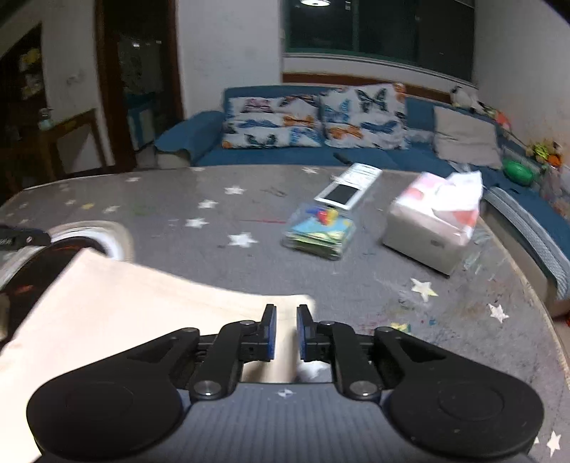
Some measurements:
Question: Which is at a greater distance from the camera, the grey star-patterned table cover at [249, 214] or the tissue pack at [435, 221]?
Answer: The grey star-patterned table cover sits farther back.

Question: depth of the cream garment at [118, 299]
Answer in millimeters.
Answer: Around 213 millimeters.

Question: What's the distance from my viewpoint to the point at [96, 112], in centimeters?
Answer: Somewhere near 177.8 centimeters.

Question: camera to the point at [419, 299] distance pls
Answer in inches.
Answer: It's 8.5 inches away.

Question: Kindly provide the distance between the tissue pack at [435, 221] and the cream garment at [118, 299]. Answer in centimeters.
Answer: Around 31.1 centimeters.

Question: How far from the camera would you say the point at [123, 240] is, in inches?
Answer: The point at [123, 240] sits about 11.6 inches away.

